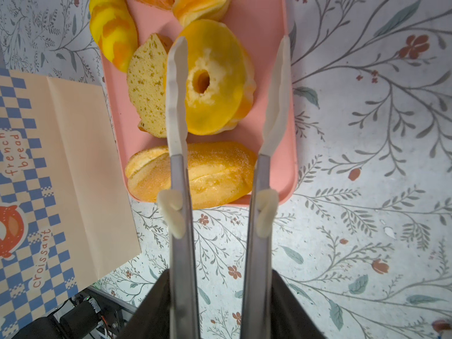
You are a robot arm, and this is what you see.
how much do we shift the wrist sideways to center the fingers on the pink tray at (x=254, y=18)
=> right 0.036 m
the paper bag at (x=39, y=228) less than 0.2 m from the end effector fingertips
Answer yes or no.
=> no
Determine if the end effector, advanced 0.36 m along its pointing direction, would still be short of the pink tray. Answer yes or no.
=> no
